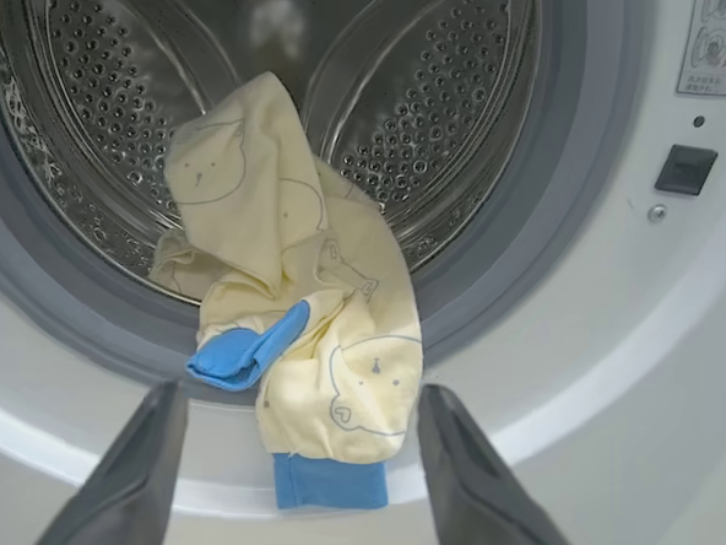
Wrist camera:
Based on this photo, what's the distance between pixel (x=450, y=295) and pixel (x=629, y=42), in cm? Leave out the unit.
13.9

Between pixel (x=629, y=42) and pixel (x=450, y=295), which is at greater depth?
pixel (x=450, y=295)

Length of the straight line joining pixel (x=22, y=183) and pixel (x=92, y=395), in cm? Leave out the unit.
13.0

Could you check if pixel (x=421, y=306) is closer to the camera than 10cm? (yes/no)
No.

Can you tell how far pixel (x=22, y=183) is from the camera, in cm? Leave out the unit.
33.1

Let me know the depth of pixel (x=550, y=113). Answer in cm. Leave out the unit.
29.7

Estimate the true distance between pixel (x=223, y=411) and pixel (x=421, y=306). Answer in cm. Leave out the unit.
13.0

